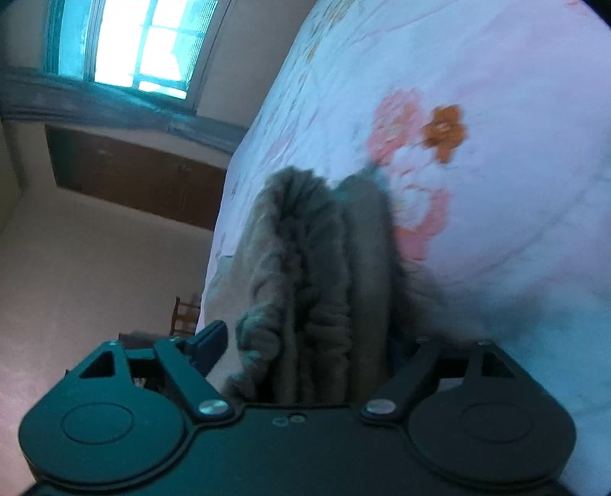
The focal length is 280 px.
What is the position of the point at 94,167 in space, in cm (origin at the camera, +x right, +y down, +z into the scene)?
(-188.4, -86.8, 197.9)

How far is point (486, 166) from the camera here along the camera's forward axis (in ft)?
0.286

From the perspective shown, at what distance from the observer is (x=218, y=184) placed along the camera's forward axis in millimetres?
2287

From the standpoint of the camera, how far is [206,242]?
9.138ft

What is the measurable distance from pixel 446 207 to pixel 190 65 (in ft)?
6.885

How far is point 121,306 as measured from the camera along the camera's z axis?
2.139m

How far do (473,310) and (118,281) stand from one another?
2748 millimetres

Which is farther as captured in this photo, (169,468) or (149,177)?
(149,177)

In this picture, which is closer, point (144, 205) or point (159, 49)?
point (159, 49)

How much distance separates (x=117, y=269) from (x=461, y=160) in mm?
2784

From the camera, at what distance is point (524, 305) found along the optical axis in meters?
0.068

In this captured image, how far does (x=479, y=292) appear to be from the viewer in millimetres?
85

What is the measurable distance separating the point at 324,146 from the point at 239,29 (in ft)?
5.277

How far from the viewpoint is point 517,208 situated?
0.074 m

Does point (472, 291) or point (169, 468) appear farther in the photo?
point (472, 291)

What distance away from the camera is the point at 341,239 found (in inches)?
4.64

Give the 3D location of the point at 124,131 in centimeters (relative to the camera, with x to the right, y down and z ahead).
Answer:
(-139.1, -102.5, 174.3)

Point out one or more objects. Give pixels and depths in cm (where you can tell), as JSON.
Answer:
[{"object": "orange flower", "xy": [445, 131], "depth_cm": 10.9}, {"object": "pants", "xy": [316, 267], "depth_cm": 11.7}, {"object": "dark wooden cabinet", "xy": [133, 176], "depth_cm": 214.4}, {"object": "bright window", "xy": [141, 41]}]
